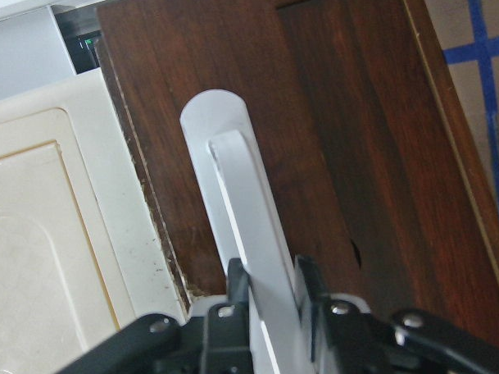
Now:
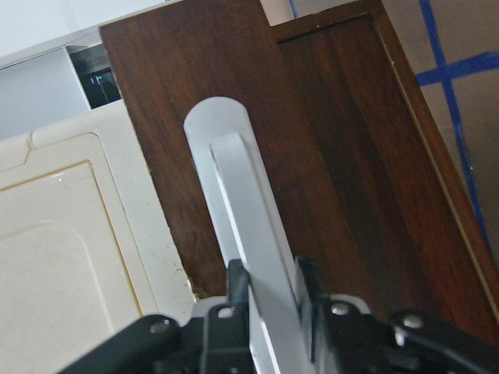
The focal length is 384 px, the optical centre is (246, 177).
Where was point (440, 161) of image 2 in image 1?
[464, 153]
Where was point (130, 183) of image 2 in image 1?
[104, 168]
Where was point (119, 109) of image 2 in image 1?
[91, 80]
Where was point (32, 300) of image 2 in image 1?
out of view
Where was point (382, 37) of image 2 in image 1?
[406, 3]
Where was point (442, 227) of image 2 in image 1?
[461, 229]
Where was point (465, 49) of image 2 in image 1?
out of view
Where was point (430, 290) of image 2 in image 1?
[443, 299]
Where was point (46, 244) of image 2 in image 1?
[5, 236]
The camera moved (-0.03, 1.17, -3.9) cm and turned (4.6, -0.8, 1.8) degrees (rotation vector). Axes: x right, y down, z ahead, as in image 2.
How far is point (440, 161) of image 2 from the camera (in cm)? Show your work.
In image 1: (464, 153)
Lens distortion: small
With the camera's turn undone = (464, 153) rotated by (-4.6, 0.8, -1.8) degrees = (470, 177)
Parallax in x = 470 - 440 = 30 px
Pixels from centre = 470 - 246 = 224 px
Depth = (focal length · move right - pixels from centre · move ahead) / parallax = (384 · (-0.03) - 224 · (-3.9)) / 30 = (-11.52 - (-873.6)) / 30 = 862.08 / 30 = 28.7 cm
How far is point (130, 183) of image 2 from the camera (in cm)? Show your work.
In image 1: (104, 168)
Lens distortion: small
With the camera's turn undone = (104, 168) rotated by (-4.6, 0.8, -1.8) degrees = (110, 203)
Parallax in x = 110 - 130 = -20 px
Pixels from centre = 110 - 246 = -136 px
Depth = (focal length · move right - pixels from centre · move ahead) / parallax = (384 · (-0.03) - (-136) · (-3.9)) / (-20) = (-11.52 - 530.4) / (-20) = -541.92 / (-20) = 27.1 cm
